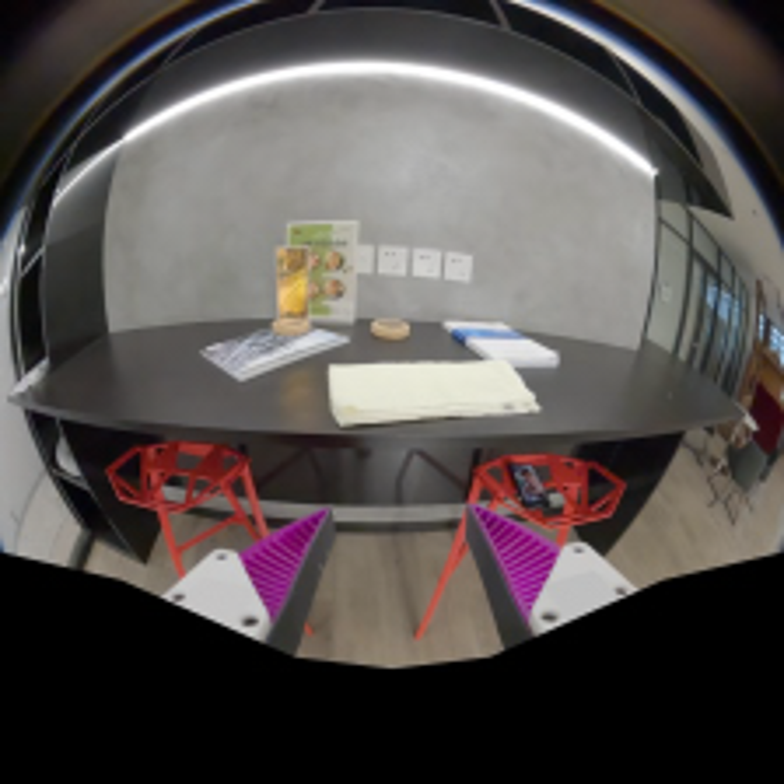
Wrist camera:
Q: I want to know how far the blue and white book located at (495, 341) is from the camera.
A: Roughly 78 cm.
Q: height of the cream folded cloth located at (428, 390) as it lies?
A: Roughly 3 cm.
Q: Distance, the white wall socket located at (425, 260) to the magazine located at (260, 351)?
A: Roughly 55 cm.
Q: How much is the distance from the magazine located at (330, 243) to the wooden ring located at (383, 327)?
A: Roughly 29 cm.
